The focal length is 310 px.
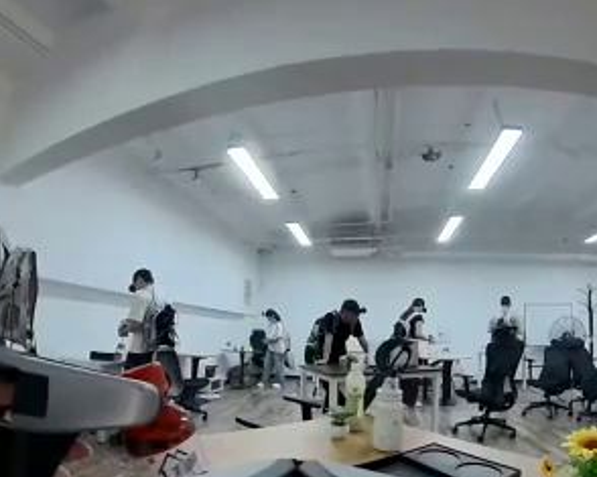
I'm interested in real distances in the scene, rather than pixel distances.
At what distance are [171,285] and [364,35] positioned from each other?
3831mm

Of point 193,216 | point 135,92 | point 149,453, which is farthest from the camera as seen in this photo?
point 193,216

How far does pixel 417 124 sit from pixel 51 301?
4407 mm

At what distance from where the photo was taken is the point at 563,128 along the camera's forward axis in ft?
10.43

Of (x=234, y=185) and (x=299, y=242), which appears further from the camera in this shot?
(x=299, y=242)

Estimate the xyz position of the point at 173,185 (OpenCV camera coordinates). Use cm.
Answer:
(-179.7, -80.8, 440.1)

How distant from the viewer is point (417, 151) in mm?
4149

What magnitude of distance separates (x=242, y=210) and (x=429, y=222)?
3586mm

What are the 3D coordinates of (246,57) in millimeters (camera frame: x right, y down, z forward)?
(-234, -837, 1376)

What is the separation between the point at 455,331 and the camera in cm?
516.2

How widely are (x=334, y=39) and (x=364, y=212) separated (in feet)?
15.48

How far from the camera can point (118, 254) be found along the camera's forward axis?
3.31 metres

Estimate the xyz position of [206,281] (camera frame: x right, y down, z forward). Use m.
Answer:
(-1.516, 0.663, 4.899)

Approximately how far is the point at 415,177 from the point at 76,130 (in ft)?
14.62

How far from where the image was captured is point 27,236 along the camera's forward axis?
2.26 metres

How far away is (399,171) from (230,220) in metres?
2.99

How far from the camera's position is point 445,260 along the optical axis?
5.71 m

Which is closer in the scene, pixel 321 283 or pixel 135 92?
pixel 135 92

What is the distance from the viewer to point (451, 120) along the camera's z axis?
3556 mm

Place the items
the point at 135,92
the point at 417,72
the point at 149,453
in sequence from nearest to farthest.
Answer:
the point at 149,453
the point at 417,72
the point at 135,92

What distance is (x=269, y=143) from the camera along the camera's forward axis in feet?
13.04

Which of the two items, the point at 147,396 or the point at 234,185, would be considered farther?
the point at 234,185

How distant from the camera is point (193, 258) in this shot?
15.320 ft
